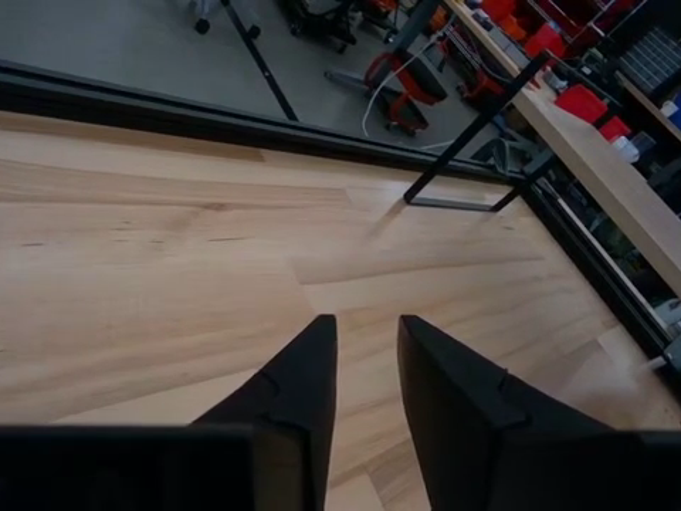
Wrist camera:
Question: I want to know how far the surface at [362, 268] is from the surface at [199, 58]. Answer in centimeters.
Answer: Approximately 199.3 cm.

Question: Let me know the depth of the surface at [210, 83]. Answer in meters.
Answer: The camera is 1.956 m from the surface at [210, 83].

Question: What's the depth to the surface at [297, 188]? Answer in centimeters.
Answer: The surface at [297, 188] sits about 37.6 cm away.

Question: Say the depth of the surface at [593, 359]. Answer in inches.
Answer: 20.2 in, roughly.

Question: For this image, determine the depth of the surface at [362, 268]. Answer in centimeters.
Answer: About 36.0 cm from the camera.

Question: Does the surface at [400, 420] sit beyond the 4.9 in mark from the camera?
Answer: Yes.

